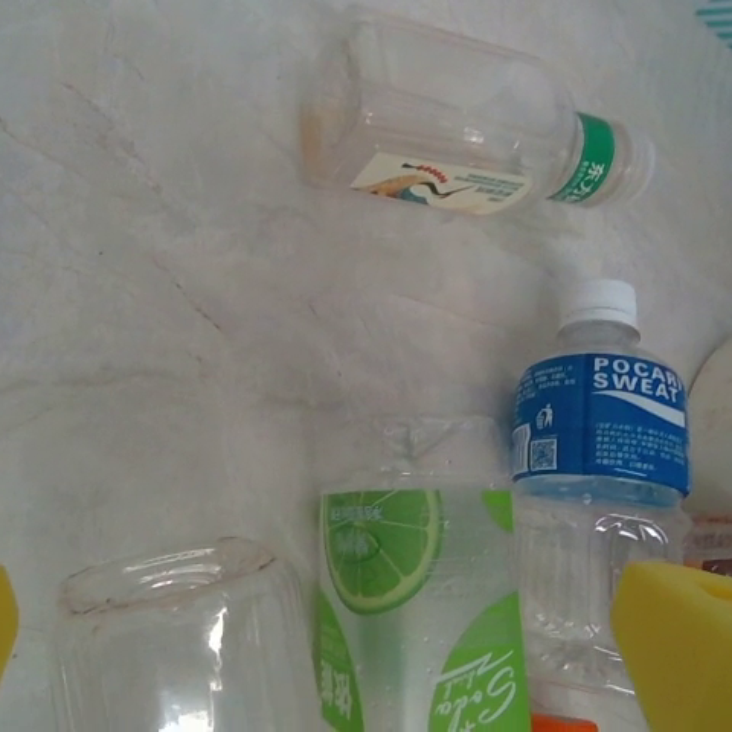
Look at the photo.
If you number the objects in this photo along a horizontal line so that the lime-labelled bottle near (417, 609) gets a larger number than the Pocari Sweat bottle near (600, 459), do you start counting from the right or left?
[1] right [2] left
1

In the camera image, if the gripper moves a little to the left, is it moving toward or away from the green-capped bottle near (470, 138)?
[1] toward [2] away from
2

To crop this photo so the Pocari Sweat bottle near (600, 459) is cut out but the lime-labelled bottle near (417, 609) stays in, which side should be trimmed: left or right?
[1] right [2] left
1

